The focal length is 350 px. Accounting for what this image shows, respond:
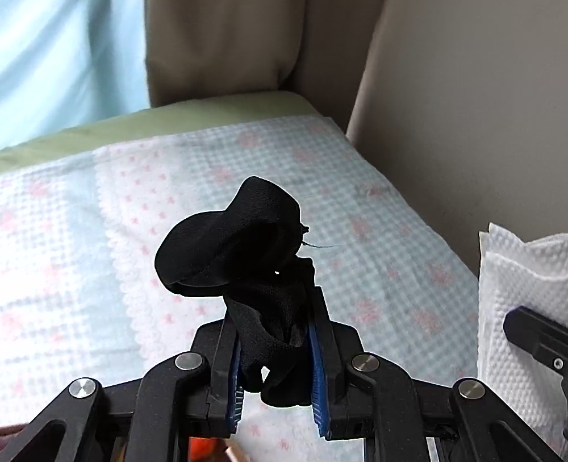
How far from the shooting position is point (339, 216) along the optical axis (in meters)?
0.619

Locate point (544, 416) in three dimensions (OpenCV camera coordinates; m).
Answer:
(0.127, 0.094, 0.118)

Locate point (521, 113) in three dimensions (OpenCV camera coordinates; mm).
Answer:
(454, -214, 525)

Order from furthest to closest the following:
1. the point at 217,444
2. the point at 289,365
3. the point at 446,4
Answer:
the point at 446,4
the point at 217,444
the point at 289,365

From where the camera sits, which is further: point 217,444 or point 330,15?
point 330,15

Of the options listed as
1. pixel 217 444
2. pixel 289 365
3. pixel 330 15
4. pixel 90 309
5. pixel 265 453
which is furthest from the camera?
pixel 330 15

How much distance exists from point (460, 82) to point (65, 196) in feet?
2.694

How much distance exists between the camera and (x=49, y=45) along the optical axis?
2.163ft

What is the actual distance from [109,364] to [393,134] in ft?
2.675

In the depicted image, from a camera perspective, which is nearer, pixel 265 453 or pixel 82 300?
pixel 265 453

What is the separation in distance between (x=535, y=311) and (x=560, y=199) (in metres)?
0.562

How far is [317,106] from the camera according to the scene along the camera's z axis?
938 mm

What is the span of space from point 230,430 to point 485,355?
5.14 inches

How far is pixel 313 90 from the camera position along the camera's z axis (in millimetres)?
897

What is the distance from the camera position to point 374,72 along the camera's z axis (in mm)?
843

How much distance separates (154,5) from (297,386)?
75.8 cm

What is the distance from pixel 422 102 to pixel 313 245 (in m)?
0.458

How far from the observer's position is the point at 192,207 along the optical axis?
584 millimetres

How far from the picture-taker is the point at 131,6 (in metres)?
0.698

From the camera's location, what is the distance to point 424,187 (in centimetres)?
82.6

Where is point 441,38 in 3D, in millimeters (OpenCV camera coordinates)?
(346, -410, 621)

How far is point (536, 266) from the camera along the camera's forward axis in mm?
117

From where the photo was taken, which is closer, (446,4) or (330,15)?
(446,4)
